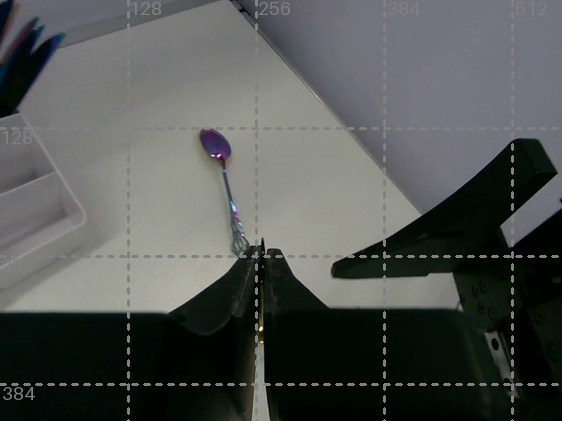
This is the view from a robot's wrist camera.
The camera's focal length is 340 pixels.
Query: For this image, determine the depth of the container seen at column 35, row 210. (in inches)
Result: 13.1 in
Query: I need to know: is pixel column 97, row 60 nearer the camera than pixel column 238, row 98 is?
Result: yes
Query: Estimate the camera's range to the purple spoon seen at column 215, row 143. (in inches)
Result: 18.9 in
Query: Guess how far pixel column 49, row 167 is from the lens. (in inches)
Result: 12.2 in
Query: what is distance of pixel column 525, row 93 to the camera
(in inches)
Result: 19.2 in
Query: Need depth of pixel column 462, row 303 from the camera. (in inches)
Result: 8.1 in
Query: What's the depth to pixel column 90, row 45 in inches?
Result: 18.3 in
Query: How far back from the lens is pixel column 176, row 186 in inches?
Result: 17.6 in
